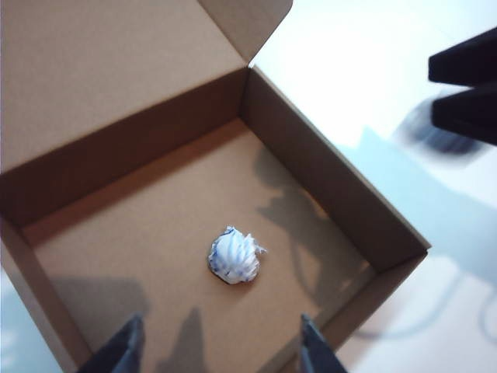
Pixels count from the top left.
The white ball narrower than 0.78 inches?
no
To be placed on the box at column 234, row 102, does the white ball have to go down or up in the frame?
up
